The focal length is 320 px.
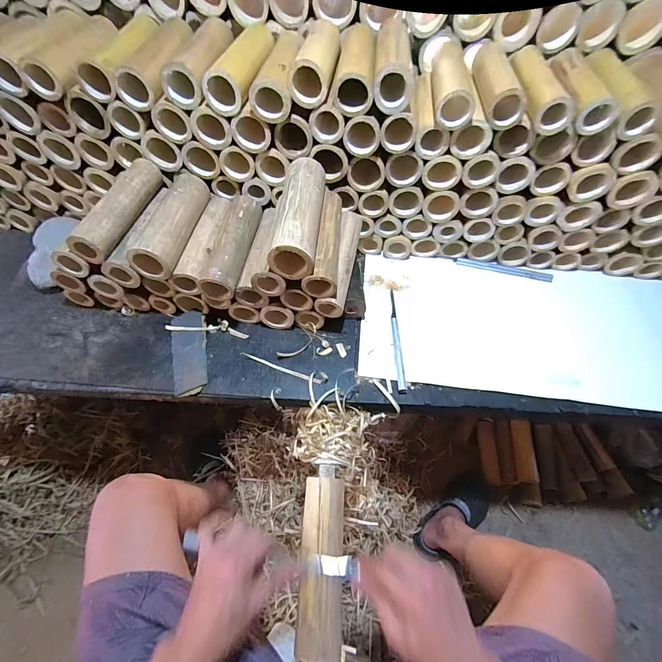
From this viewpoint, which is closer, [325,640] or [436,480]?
[325,640]

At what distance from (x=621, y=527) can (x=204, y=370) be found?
118.4 cm

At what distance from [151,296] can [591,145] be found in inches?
26.88

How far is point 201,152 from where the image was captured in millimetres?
494

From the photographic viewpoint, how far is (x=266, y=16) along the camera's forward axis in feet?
1.611

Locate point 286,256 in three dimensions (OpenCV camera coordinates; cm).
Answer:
(-5.5, -9.2, 40.2)

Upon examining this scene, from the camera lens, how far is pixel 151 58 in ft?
1.429

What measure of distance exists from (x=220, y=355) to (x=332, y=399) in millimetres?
186

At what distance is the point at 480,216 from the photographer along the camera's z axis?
1.792 feet

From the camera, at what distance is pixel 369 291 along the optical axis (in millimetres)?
586

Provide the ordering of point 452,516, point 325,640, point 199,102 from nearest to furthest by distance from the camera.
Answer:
point 325,640 → point 199,102 → point 452,516

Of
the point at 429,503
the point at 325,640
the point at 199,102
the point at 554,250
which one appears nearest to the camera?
the point at 325,640

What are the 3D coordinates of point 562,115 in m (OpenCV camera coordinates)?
(0.297, -0.276, 0.417)

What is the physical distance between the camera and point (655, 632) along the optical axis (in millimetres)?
787

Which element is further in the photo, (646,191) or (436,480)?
(436,480)

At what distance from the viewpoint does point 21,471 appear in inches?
31.10

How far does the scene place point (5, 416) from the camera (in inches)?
30.43

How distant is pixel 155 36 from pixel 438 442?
110.2 centimetres

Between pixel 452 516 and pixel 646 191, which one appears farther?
pixel 452 516

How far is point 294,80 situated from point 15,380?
57.2 centimetres

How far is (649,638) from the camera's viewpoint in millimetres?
780

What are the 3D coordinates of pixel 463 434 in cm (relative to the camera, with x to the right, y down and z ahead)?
(40.7, 31.7, 99.8)

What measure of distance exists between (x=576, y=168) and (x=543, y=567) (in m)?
0.579
